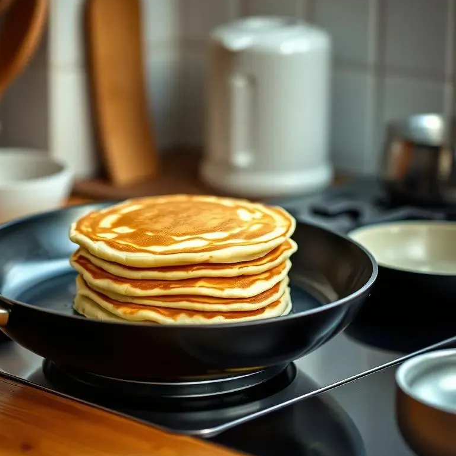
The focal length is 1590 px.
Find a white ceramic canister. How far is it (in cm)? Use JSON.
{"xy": [269, 108], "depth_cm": 153.9}
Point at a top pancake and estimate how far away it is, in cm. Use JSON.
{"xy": [182, 231], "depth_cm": 114.7}
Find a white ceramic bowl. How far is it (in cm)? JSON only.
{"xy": [13, 185], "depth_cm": 146.1}
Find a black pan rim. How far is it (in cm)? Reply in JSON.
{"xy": [154, 325], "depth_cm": 105.8}
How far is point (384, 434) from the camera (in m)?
1.08
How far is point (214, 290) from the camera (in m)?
1.11
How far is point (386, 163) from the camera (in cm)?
149.9
